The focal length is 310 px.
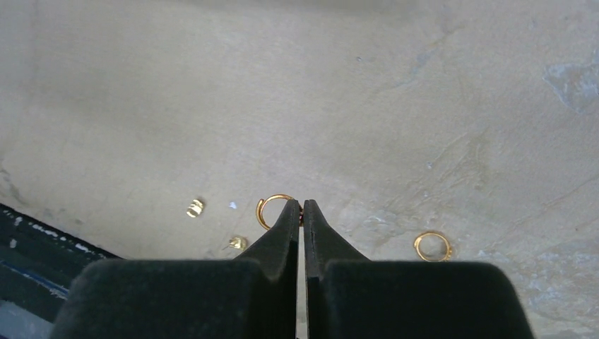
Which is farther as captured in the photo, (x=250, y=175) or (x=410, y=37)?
(x=250, y=175)

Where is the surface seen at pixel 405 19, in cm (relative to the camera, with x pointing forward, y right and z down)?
(17.5, 5.7, -8.9)

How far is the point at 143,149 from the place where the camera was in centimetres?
24.3

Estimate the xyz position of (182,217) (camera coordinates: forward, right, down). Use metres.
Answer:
(0.252, -0.101, 0.035)

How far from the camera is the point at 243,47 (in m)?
0.202

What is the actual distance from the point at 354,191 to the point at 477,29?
0.119 metres

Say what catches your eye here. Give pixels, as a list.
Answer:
- thin hoop (263, 203)
- ring (432, 246)

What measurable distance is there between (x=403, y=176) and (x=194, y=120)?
0.153 metres

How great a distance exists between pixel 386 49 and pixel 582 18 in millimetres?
98

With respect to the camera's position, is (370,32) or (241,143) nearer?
(370,32)

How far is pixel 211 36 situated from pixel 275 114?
67 millimetres

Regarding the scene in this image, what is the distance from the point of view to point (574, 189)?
0.178m

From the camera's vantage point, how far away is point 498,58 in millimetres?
170

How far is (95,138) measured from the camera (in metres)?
0.251

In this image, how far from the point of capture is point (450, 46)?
174 millimetres

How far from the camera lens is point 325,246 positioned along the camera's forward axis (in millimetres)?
87

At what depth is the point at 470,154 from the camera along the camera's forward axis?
0.187 metres

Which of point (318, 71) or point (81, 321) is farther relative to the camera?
point (318, 71)
